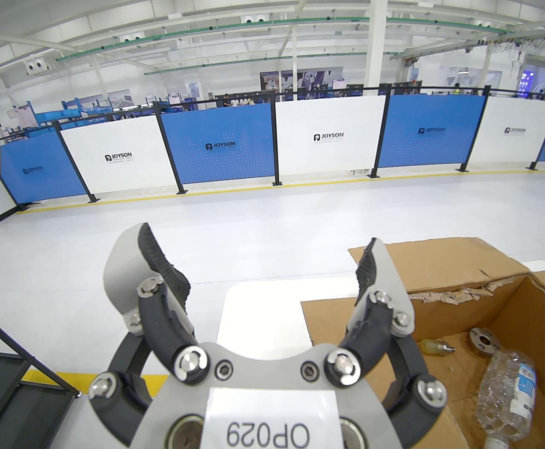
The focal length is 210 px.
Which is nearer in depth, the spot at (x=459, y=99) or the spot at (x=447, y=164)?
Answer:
spot at (x=459, y=99)
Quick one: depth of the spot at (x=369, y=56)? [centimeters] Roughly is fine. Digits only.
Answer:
242
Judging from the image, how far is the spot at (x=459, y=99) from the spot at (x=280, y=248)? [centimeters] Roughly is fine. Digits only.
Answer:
315
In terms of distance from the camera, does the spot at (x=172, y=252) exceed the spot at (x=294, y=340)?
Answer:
Yep
